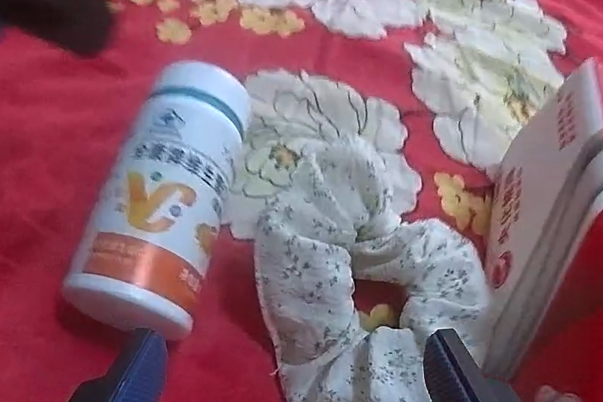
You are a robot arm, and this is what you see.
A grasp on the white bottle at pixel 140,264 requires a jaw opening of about 4.4 cm.
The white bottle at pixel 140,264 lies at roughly 14.2 cm from the camera.
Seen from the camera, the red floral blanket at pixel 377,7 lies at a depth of 31.1 cm.
